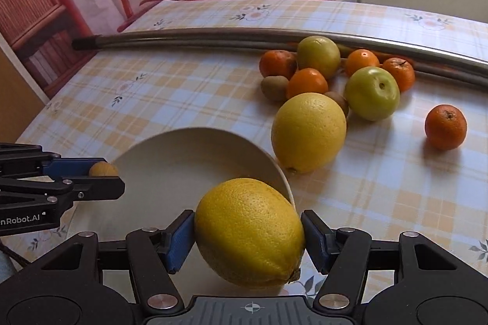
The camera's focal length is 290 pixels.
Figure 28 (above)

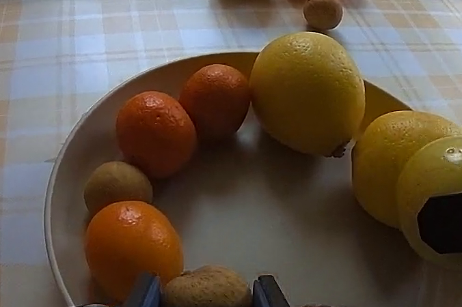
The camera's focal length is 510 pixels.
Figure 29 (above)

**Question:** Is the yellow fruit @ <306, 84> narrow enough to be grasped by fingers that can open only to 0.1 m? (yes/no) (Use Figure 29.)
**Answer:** Yes

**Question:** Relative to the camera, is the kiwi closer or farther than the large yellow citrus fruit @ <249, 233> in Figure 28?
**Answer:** Farther

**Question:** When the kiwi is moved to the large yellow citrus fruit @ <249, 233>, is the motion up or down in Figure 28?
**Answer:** Down

